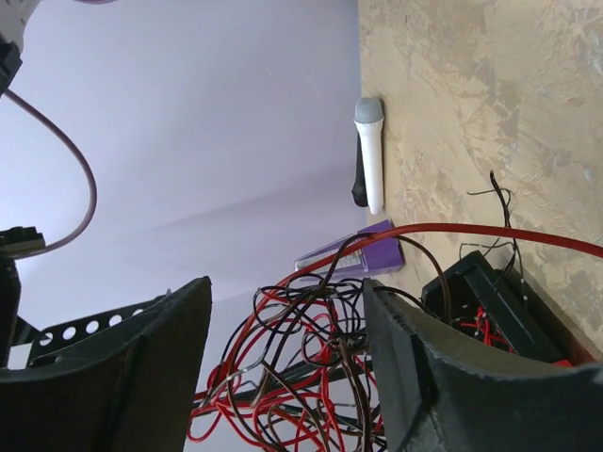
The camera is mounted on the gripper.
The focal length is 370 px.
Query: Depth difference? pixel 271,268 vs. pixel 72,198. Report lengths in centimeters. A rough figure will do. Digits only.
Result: 24
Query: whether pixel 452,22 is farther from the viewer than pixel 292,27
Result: no
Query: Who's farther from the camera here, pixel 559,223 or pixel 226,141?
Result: pixel 226,141
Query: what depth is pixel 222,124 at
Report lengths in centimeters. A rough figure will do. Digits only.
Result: 73
